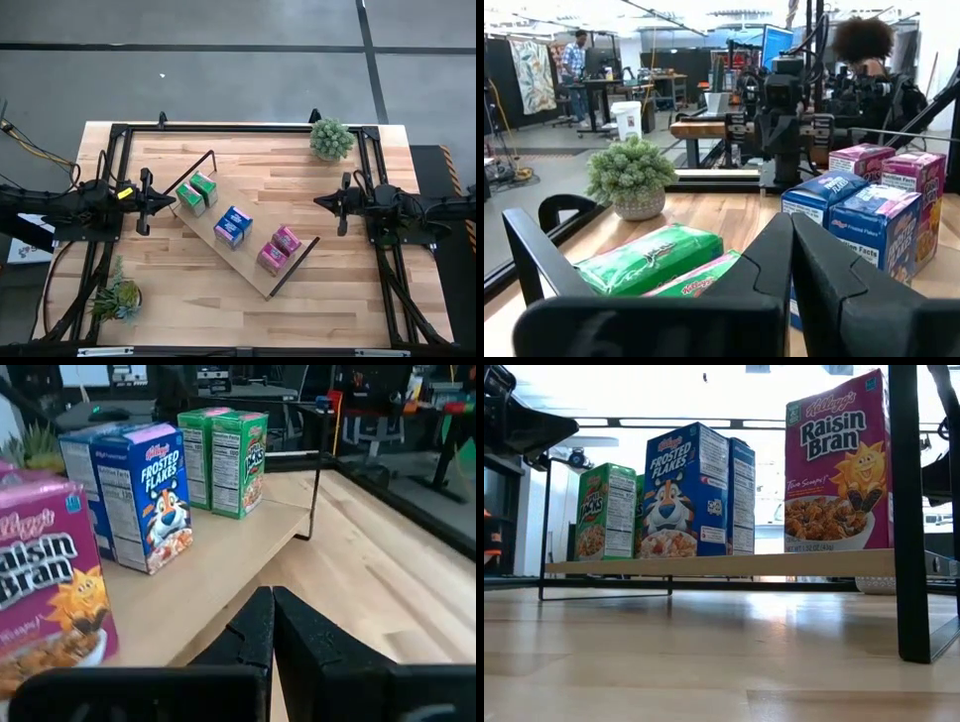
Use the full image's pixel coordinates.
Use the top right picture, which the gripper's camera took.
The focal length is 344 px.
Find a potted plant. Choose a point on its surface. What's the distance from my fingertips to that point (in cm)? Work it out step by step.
Where the fingertips would meet: pixel (794, 229), depth ≈ 11.0 cm
Potted plant: pixel (631, 172), depth ≈ 57.4 cm
Forward = object depth - fingertip depth = 57.4 - 11.0 = 46.4 cm
Right of the fingertips ≈ -23.0 cm
Down from the fingertips ≈ -1.4 cm
Distance = sqrt(forward^2 + right^2 + down^2) = sqrt(46.4^2 + (-23.0)^2 + (-1.4)^2) = 51.8 cm
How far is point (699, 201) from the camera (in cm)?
72.1
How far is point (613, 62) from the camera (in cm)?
522.7
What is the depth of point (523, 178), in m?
3.71
